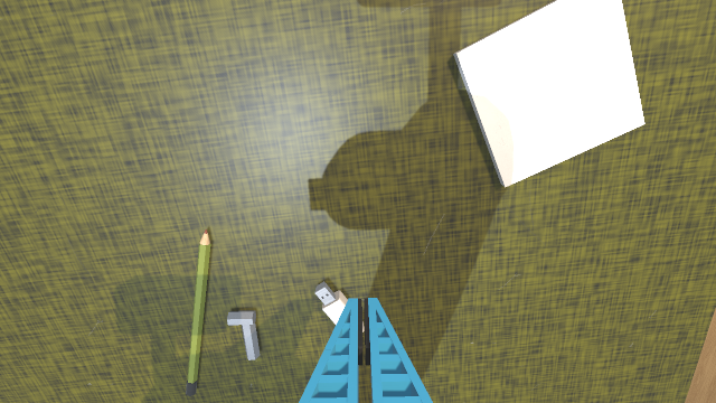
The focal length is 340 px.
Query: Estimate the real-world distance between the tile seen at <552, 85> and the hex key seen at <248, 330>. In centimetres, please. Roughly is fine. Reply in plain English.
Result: Just about 23 centimetres.
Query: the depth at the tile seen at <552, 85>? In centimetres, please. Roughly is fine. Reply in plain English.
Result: It's 18 centimetres away.
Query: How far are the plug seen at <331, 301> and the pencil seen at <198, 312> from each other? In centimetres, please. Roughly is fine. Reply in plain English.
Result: Somewhere around 9 centimetres.
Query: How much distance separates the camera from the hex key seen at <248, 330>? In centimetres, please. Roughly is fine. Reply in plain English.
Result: It's 23 centimetres away.
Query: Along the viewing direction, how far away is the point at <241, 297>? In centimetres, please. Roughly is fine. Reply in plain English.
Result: The camera is 23 centimetres from the point at <241, 297>.
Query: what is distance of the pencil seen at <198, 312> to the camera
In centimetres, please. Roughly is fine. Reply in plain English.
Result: Roughly 22 centimetres.
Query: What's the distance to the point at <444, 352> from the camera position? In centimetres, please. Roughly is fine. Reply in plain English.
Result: 25 centimetres or so.
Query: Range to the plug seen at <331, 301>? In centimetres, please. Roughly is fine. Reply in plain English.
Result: 22 centimetres.
